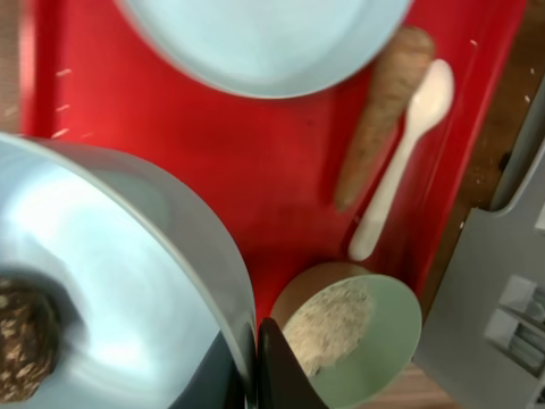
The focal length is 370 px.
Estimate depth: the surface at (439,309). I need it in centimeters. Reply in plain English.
Close to 34.4 centimetres.

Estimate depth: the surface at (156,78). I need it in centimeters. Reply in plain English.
Close to 21.4 centimetres.

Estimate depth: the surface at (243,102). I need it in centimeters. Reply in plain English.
Close to 23.4 centimetres.

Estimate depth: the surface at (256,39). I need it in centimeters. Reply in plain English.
Close to 22.3 centimetres.

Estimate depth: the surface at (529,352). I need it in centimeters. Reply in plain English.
Close to 27.9 centimetres.

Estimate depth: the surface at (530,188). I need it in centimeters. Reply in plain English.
Close to 28.7 centimetres.

